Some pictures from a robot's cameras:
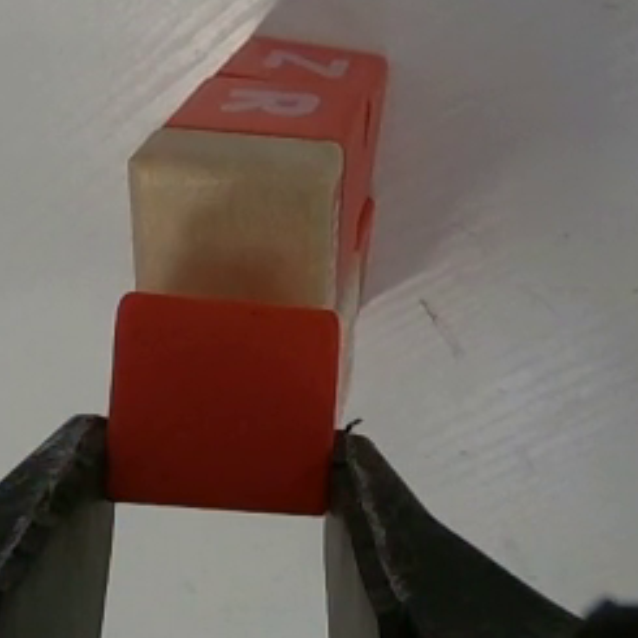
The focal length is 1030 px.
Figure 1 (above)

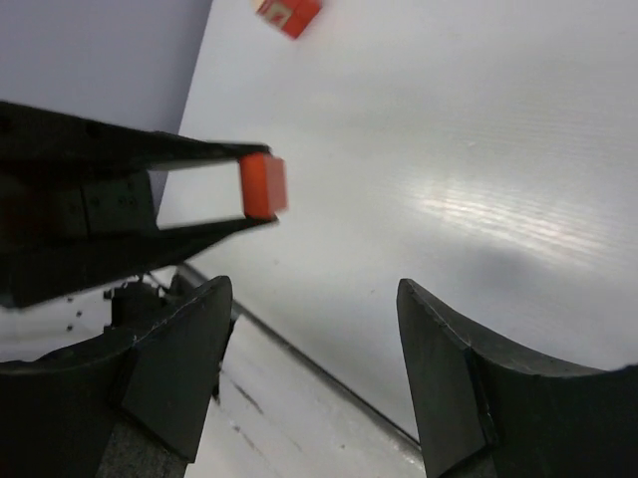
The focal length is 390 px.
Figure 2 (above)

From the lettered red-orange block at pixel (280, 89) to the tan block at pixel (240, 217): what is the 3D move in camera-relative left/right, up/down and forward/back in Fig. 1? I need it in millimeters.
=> left by 6, then down by 25, then back by 30
